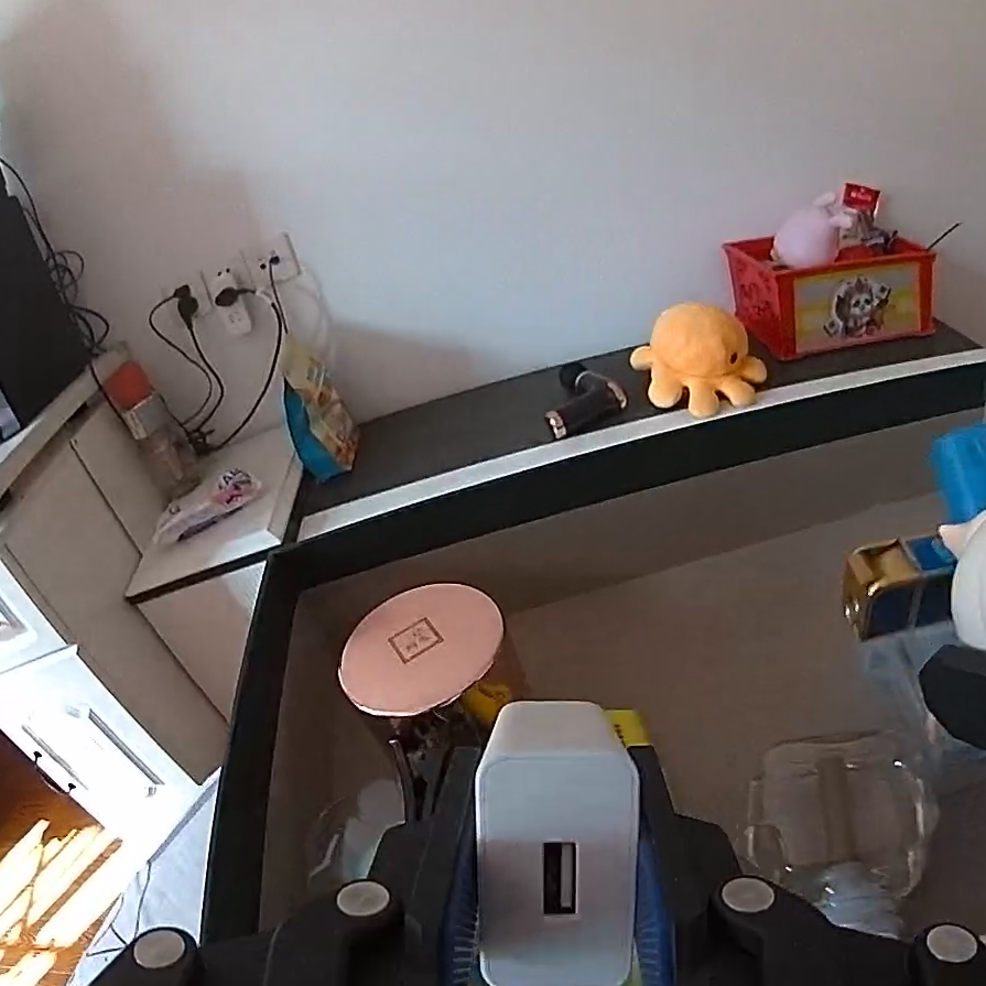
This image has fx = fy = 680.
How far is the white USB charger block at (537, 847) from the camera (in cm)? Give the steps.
True span ≈ 2.3 cm
Edges: (477, 847), (636, 847)
Apparent span = 636 − 477 = 159 px
Depth = focal length × true span ÷ apparent span = 680 × 2.3 ÷ 159 = 9.8 cm
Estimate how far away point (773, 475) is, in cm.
23.1
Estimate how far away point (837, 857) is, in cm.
13.6
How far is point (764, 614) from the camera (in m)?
0.223
